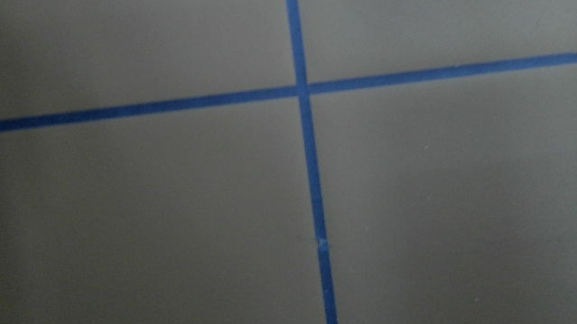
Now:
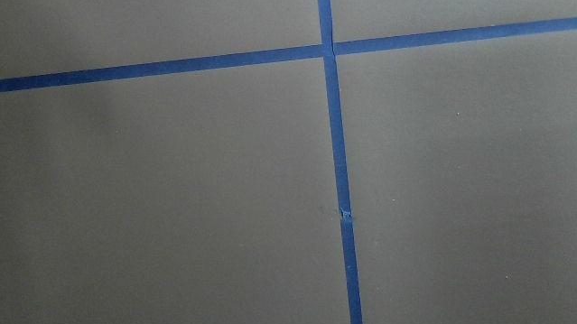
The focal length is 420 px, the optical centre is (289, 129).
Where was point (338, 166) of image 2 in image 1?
[313, 198]
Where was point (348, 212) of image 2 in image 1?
[325, 240]
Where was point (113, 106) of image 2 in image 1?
[101, 145]
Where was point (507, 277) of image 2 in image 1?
[474, 299]
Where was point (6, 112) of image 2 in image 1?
[0, 152]
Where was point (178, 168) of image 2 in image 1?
[163, 202]
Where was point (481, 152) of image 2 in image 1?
[447, 183]
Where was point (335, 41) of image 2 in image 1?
[309, 81]
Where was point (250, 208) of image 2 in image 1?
[232, 238]
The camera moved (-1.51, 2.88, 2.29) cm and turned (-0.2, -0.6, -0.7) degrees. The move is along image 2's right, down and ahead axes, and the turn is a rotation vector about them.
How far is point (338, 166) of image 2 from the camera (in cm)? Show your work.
Match in image 1: (313, 198)
Lens distortion: small
Without the rotation = (313, 198) rotated by (0.2, 0.6, 0.7) degrees = (317, 197)
Parallax in y = 197 - 166 = 31 px
Pixels from centre = 197 - 129 = 68 px
Depth = (focal length × move down - pixels from centre × move ahead) / parallax = (420 × 2.88 - 68 × 2.29) / 31 = (1209.6 - 155.72) / 31 = 1053.88 / 31 = 34.0 cm
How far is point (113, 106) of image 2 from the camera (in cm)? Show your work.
Match in image 1: (101, 145)
Lens distortion: small
Without the rotation = (101, 145) rotated by (0.2, 0.6, 0.7) degrees = (106, 141)
Parallax in y = 141 - 106 = 35 px
Pixels from centre = 141 - 129 = 12 px
Depth = (focal length × move down - pixels from centre × move ahead) / parallax = (420 × 2.88 - 12 × 2.29) / 35 = (1209.6 - 27.48) / 35 = 1182.12 / 35 = 33.8 cm
